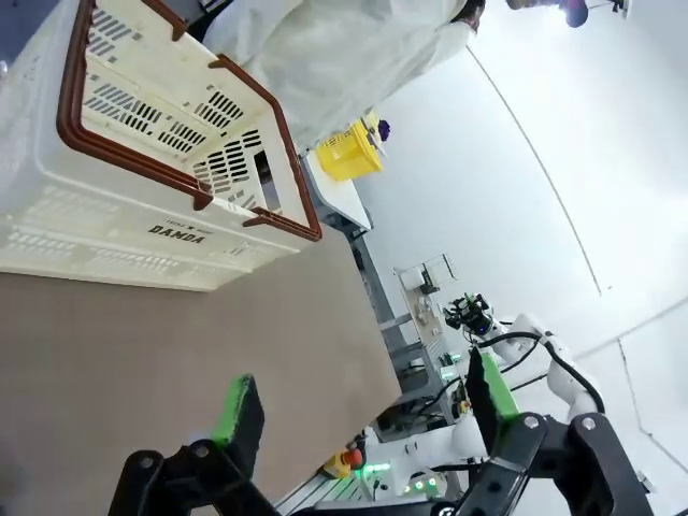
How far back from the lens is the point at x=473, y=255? About 422.7 cm.
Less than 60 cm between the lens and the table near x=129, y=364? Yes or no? Yes.
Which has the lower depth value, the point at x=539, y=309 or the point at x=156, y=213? The point at x=156, y=213.
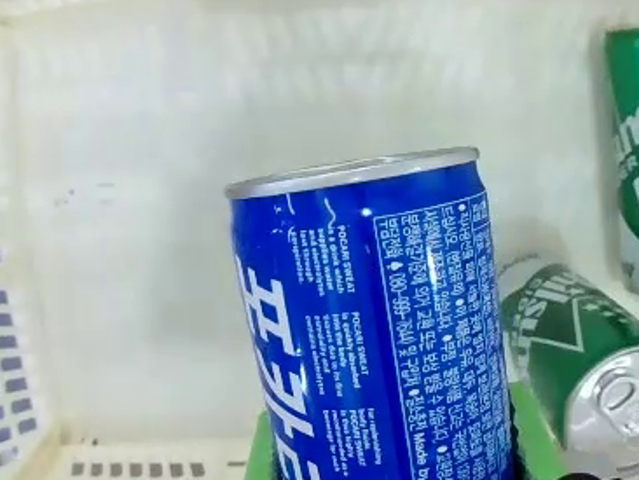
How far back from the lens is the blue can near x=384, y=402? About 10.3 cm.
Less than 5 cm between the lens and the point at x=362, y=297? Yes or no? No.
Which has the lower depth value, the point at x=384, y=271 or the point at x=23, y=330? The point at x=384, y=271.
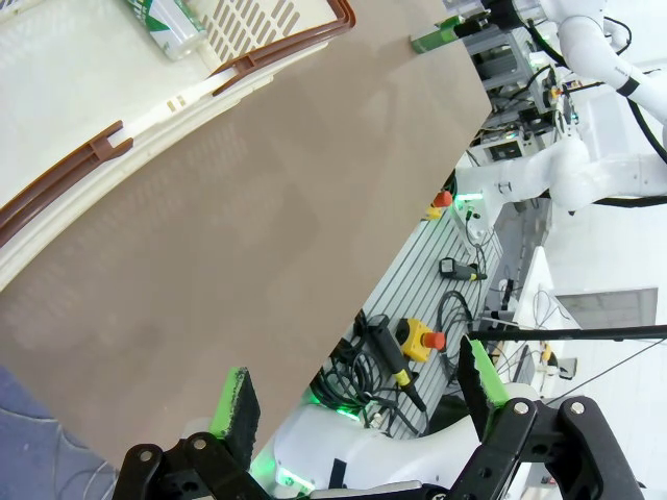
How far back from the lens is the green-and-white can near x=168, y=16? About 31.8 cm.
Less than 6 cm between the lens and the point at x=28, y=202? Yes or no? No.
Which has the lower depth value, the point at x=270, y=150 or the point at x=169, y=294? The point at x=169, y=294.
